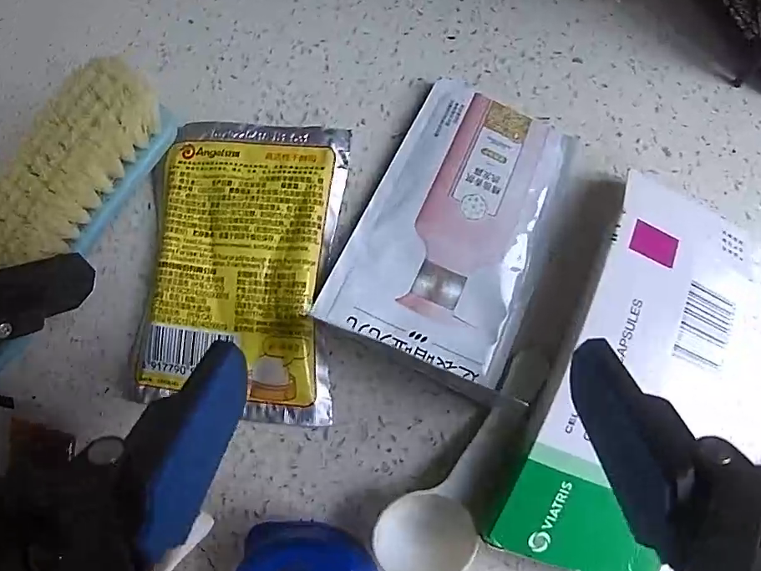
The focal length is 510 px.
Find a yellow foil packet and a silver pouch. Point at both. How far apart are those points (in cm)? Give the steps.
Yellow foil packet: at (240, 260), depth ≈ 15.6 cm
Silver pouch: at (458, 235), depth ≈ 17.0 cm
Difference across the image ≈ 7.0 cm
Depth difference = 17.0 − 15.6 = 1.4 cm
Total distance = √(difference across the image² + depth difference²) = √(7.0² + 1.4²) = 7.1 cm
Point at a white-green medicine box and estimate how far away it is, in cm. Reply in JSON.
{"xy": [641, 360], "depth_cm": 13.4}
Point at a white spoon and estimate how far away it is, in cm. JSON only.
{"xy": [433, 532], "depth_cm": 13.4}
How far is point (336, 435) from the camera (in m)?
0.15
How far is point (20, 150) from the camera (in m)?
0.12
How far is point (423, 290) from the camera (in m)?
0.16
